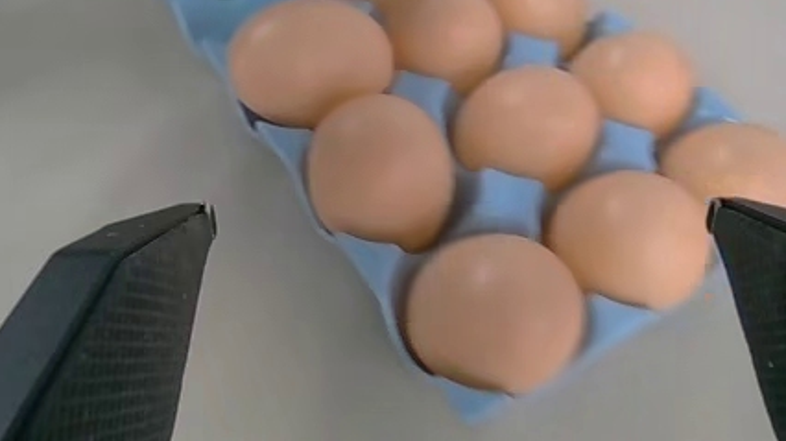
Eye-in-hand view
I need the width of the egg at (495, 321). [centimeters] No need to be exact. Answer: 4 centimetres
